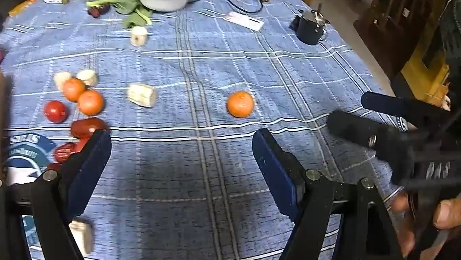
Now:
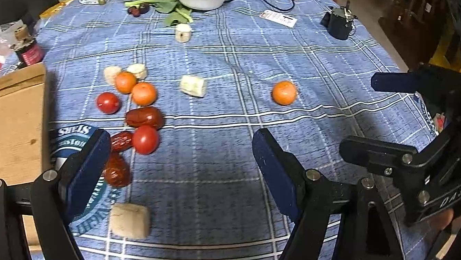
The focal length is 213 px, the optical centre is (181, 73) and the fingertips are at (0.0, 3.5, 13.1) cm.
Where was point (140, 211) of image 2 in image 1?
[79, 229]
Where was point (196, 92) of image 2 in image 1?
[144, 102]
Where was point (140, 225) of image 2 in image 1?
[81, 242]
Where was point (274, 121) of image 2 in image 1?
[227, 135]
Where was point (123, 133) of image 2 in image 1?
[67, 144]
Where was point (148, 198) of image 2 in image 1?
[91, 213]
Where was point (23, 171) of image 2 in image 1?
out of view
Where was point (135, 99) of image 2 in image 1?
[81, 109]
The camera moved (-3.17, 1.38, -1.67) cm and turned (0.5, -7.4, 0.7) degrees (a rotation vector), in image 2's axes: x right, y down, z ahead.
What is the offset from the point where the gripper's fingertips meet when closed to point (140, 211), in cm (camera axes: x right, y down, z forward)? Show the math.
Same point in image 1: (79, 229)
Lens distortion: too large to triangulate
Depth ~ 15.3 cm
Right of the camera ~ -3.6 cm
Down from the camera ~ 11.9 cm
Offset = (right, down, depth) - fingertips = (-3.6, 11.9, 15.3) - (0.0, 3.5, 13.1) = (-3.6, 8.4, 2.2) cm
If I closed now, would that point be between the fingertips? no
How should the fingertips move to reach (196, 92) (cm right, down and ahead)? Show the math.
Same point in image 1: (144, 102)
Lens distortion: small
With the camera's turn undone = (144, 102) rotated by (-0.5, 7.4, -0.7) degrees = (172, 104)
Disparity in x = 172 - 196 = -24 px
Pixels from centre = 172 - 181 = -9 px
Depth = (focal length * move right - pixels from centre * move ahead) / disparity = (213 * (-3.17) - (-9) * (-1.67)) / (-24) = (-675.21 - 15.03) / (-24) = -690.24 / (-24) = 28.8 cm
Right of the camera = (x - centre x) * depth / focal length = (196 - 181) * 28.8 / 213 = 2.0 cm
Down from the camera = (y - centre y) * depth / focal length = (92 - 73) * 28.8 / 213 = 2.6 cm
Offset = (right, down, depth) - fingertips = (2.0, 2.6, 28.8) - (0.0, 3.5, 13.1) = (2.0, -0.9, 15.7) cm
If I closed now, would that point be between the fingertips? no
